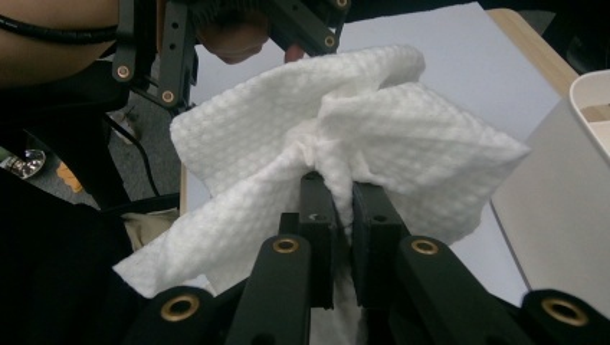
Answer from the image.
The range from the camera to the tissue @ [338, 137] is 3.7 in.
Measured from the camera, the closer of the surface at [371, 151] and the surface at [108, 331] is the surface at [371, 151].
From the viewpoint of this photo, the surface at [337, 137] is 3.7 in away.
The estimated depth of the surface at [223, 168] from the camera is 4.7 in.
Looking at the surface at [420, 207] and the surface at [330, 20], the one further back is the surface at [330, 20].
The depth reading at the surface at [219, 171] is 4.8 in.
